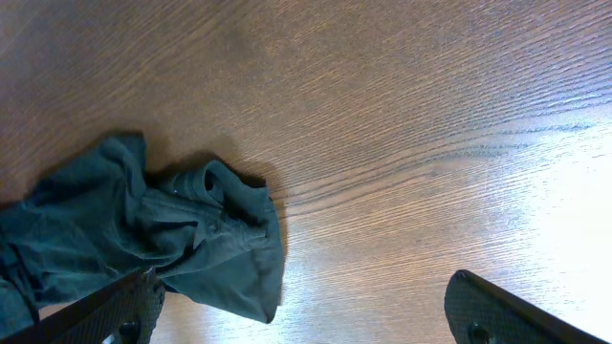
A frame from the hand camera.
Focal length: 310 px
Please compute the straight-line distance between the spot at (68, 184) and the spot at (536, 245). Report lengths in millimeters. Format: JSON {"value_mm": 465}
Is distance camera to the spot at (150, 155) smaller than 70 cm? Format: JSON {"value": true}
